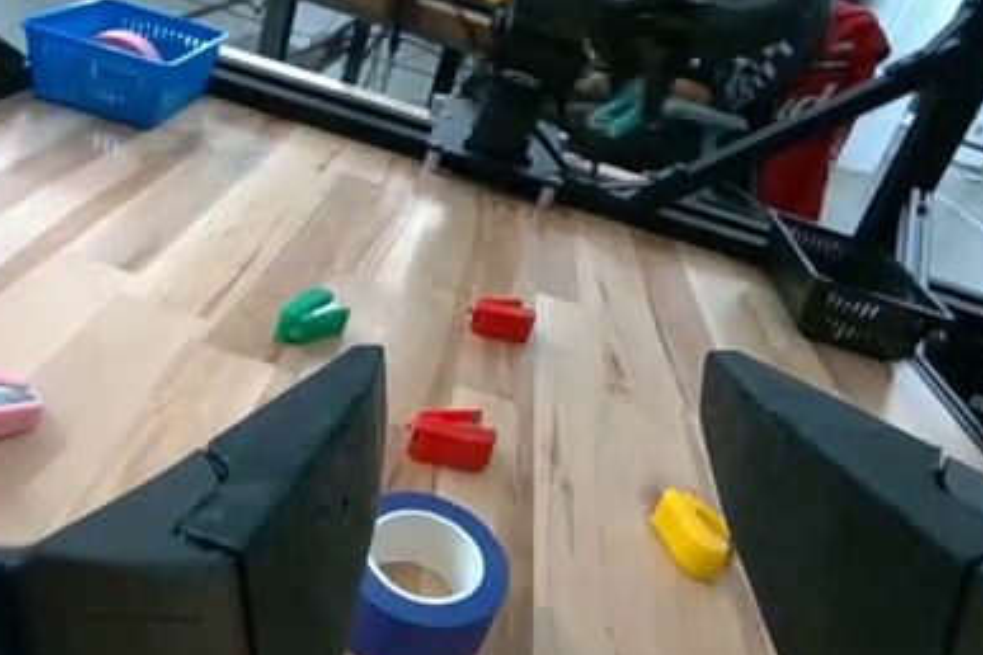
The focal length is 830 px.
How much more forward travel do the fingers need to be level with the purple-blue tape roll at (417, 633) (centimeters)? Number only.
11.8
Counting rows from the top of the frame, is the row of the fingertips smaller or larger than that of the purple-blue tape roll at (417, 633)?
smaller
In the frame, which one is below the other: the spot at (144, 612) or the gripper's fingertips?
the spot at (144, 612)
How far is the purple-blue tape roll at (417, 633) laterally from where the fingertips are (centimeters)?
left by 3.1
